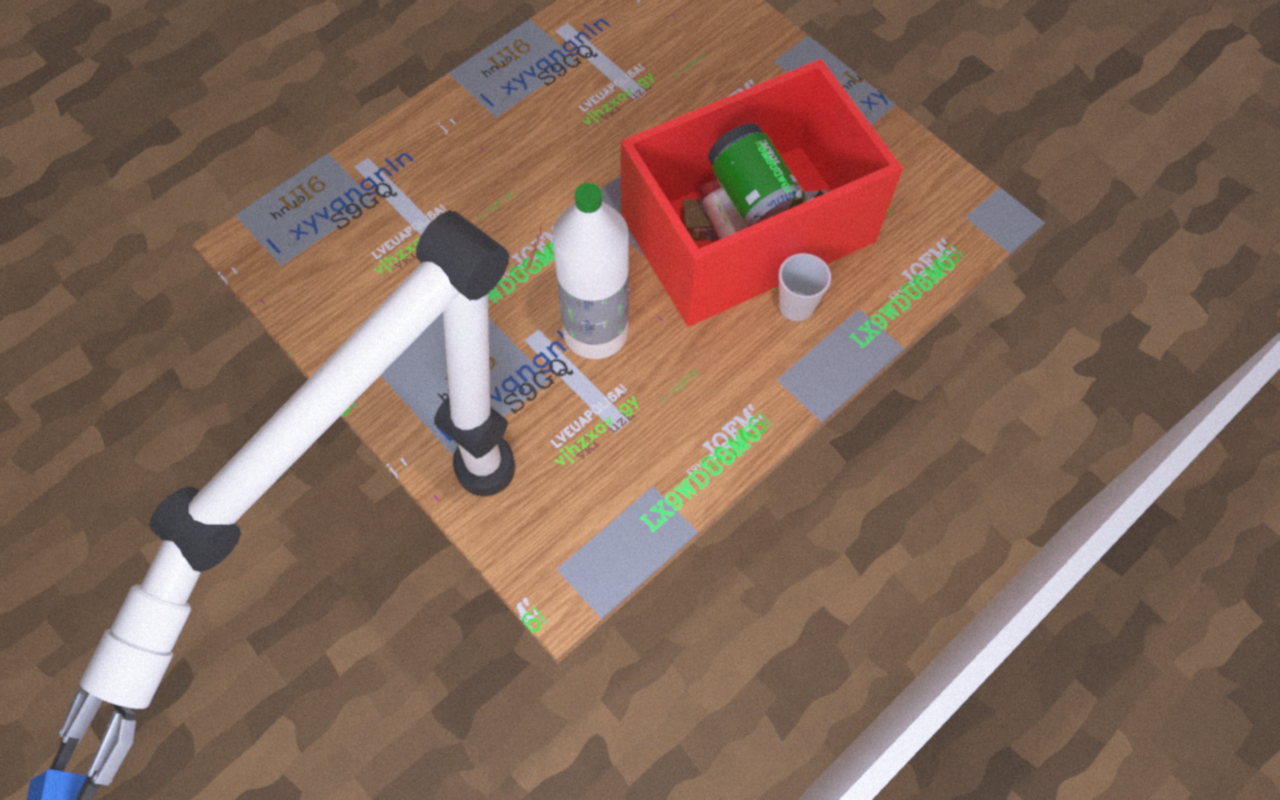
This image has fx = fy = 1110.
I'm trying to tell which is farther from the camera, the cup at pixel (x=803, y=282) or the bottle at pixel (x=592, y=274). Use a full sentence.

Of the cup at pixel (x=803, y=282) and the bottle at pixel (x=592, y=274), the one farther from the camera is the cup.

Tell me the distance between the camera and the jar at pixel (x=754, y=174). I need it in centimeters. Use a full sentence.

The camera sees the jar at pixel (x=754, y=174) at a depth of 139 cm.

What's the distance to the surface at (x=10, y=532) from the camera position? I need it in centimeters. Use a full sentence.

Looking through the camera, the surface at (x=10, y=532) is about 200 cm away.

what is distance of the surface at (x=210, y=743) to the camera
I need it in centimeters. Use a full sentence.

The range from the camera to the surface at (x=210, y=743) is 185 cm.

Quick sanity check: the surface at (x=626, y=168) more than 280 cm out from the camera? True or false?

False

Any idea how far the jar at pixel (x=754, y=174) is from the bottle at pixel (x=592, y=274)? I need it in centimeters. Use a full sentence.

The straight-line distance between the jar at pixel (x=754, y=174) and the bottle at pixel (x=592, y=274) is 27 cm.

